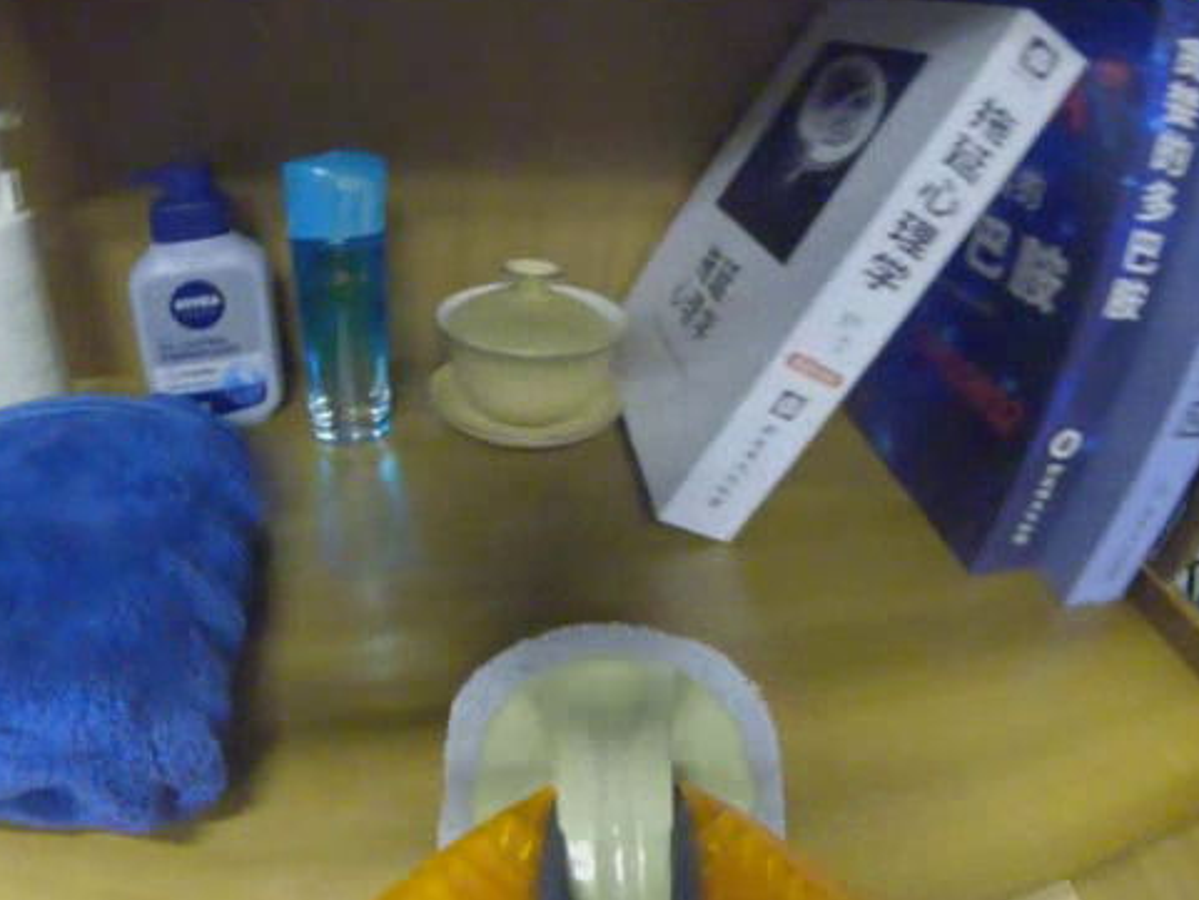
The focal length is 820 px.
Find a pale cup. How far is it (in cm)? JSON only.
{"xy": [529, 342], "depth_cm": 31.3}
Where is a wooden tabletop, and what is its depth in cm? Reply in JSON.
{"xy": [960, 689], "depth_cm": 25.6}
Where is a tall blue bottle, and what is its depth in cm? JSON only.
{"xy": [342, 295], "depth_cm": 30.3}
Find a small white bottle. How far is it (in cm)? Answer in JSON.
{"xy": [200, 312], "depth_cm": 30.6}
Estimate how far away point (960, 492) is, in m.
0.315
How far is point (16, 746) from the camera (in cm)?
14.3
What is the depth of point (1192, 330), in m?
0.223
